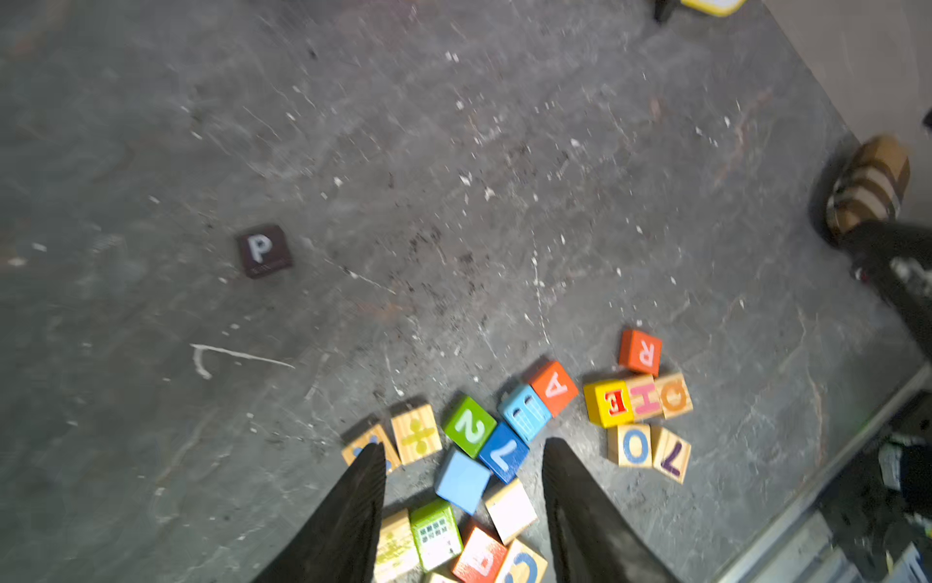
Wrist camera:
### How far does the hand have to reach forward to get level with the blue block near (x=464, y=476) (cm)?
around 8.5 cm

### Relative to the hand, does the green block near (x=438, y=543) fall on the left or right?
left

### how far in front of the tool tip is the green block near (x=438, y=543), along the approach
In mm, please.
around 56 mm

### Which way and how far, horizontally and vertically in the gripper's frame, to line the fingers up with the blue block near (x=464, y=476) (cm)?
left: 0.1 cm, then down: 13.4 cm

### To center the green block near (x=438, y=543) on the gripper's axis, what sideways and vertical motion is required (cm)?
left: 1.8 cm, then down: 15.7 cm

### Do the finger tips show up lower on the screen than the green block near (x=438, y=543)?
no

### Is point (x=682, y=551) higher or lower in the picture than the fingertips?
lower

